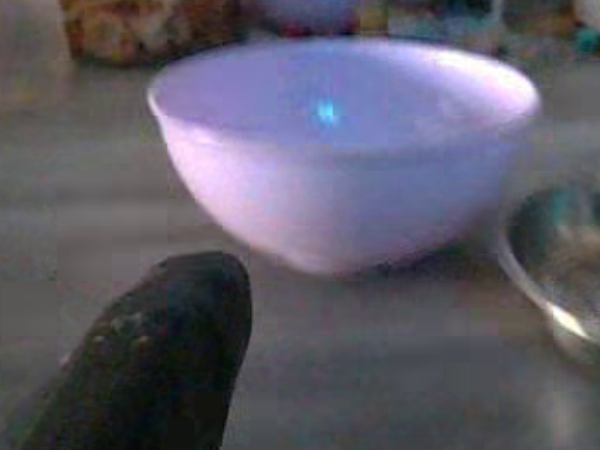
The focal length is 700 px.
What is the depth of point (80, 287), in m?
0.285
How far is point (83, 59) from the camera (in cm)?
59.6
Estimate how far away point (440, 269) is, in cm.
28.9
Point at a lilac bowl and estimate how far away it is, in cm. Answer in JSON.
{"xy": [347, 157], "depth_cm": 22.8}
